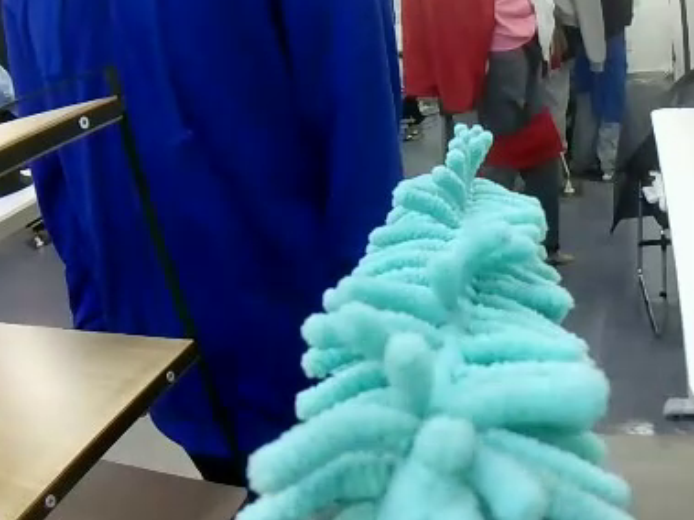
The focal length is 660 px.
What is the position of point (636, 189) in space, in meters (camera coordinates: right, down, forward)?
(0.984, -0.247, 2.101)

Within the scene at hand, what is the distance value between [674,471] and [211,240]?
1345 mm

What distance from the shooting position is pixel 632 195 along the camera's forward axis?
2.115 m

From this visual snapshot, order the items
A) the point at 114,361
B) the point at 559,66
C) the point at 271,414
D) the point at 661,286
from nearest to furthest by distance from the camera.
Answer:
the point at 114,361 → the point at 271,414 → the point at 661,286 → the point at 559,66

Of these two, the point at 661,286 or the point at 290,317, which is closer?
the point at 290,317

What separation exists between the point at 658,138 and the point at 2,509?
1.258 metres

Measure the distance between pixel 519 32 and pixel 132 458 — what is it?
1934mm

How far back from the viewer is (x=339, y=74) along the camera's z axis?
24.58 inches

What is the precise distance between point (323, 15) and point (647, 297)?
1853 millimetres

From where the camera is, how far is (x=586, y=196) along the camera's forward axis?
3016 millimetres

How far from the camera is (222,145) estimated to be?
636 mm

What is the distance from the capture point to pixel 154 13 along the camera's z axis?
58.6cm

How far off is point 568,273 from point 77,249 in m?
1.962

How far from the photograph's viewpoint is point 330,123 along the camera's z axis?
64.8 centimetres

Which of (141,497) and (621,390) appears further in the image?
(621,390)

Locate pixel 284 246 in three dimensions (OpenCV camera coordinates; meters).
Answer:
(-0.065, -0.014, 0.681)

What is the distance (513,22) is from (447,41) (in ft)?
0.757

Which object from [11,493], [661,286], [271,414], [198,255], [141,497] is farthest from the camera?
[661,286]

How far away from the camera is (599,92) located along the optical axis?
2.840 meters

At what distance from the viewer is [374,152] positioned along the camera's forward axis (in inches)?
25.68

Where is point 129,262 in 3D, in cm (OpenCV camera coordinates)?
(-25.6, 0.2, 74.8)

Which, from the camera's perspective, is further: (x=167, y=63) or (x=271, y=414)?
(x=271, y=414)

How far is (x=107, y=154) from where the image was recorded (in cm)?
68.4
